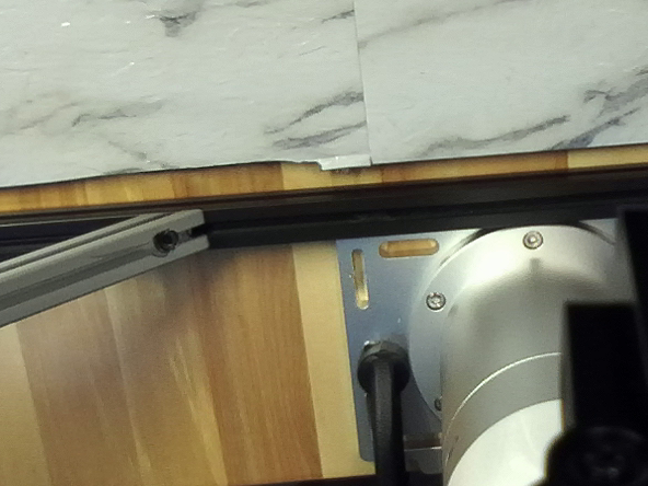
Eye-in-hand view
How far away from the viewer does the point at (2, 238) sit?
22.1 inches
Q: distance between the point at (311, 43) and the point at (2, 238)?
6.7 inches
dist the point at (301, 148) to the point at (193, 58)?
2.4 inches
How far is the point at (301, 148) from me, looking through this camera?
21.1 inches
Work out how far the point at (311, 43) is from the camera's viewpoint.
20.4 inches
